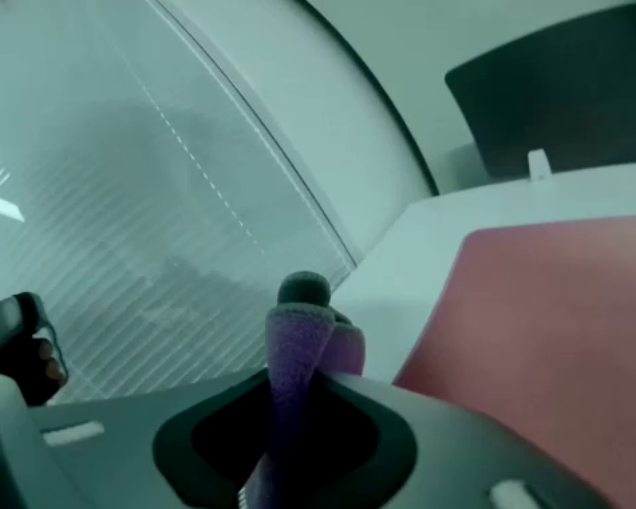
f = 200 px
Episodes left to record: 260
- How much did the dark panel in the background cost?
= Can't tell from the photo.
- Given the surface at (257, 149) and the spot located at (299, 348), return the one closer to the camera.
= spot located at (299, 348)
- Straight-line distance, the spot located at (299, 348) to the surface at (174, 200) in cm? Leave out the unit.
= 35.2
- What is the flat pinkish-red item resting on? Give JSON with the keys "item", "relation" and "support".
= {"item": "flat pinkish-red item", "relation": "on", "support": "table"}
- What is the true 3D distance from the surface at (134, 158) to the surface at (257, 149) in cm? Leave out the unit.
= 24.1
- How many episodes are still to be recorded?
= 260 episodes
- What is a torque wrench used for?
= It tightens a bolt or nut to a set amount of turning force.
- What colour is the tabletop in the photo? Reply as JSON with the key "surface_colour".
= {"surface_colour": "white"}
